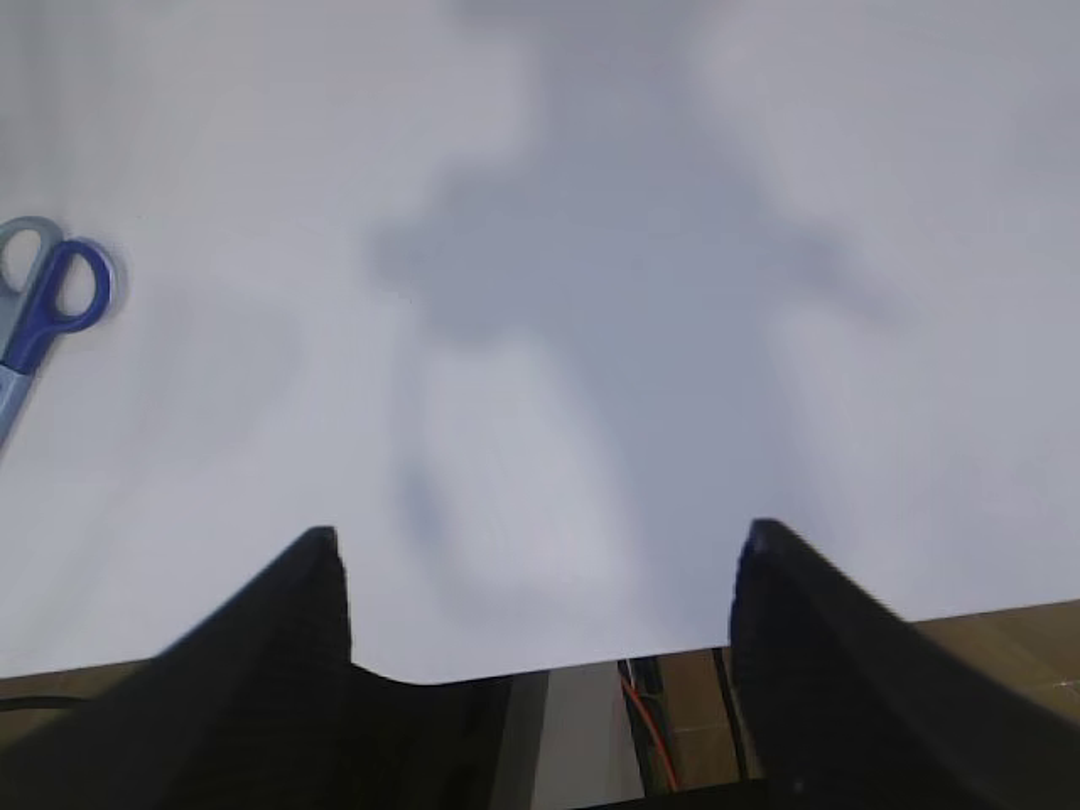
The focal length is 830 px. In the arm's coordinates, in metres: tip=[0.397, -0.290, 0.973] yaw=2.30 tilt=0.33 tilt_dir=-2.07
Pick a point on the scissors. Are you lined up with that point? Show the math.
Scissors: pixel (31, 319)
Going straight down, the gripper lands at: (581, 382)
Error right in the picture ≈ -0.207 m
Error up in the picture ≈ 0.022 m
Picture right, in the arm's axes = (cos(yaw), sin(yaw)) = (cos(2.30), sin(2.30)) = (-0.666, 0.746)
Picture up, in the arm's axes = (-sin(yaw), cos(yaw)) = (-0.746, -0.666)
Move = error right × picture right + error up × picture up = -0.207 × (-0.666, 0.746) + 0.022 × (-0.746, -0.666) = (0.121, -0.169) m
New position = tip + move = (0.397, -0.290) + (0.121, -0.169) = (0.518, -0.459) m
Distance to move = √(0.121² + (-0.169)²) = 0.208 m
Lined up (within 0.02 m)? 0.208 ≥ 0.02, so no
